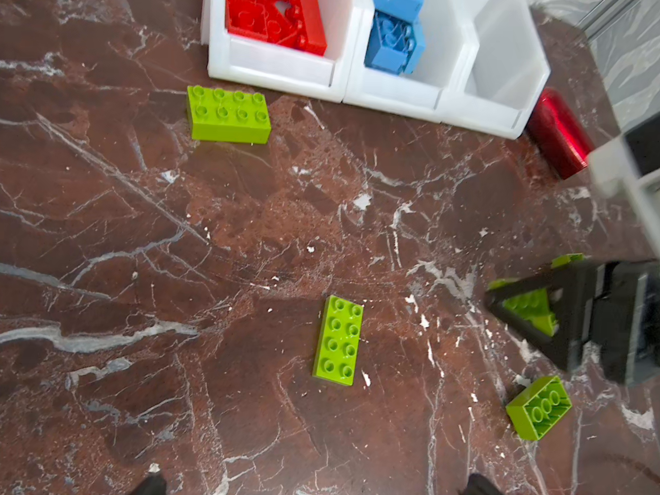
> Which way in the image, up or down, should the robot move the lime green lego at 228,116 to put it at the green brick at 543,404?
down
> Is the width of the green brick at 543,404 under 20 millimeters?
no
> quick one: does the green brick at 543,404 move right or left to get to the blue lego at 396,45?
left
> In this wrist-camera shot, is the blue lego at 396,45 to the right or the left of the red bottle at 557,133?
left
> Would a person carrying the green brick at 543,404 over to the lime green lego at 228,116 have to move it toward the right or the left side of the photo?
left
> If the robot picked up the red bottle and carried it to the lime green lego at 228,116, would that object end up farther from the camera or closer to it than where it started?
closer
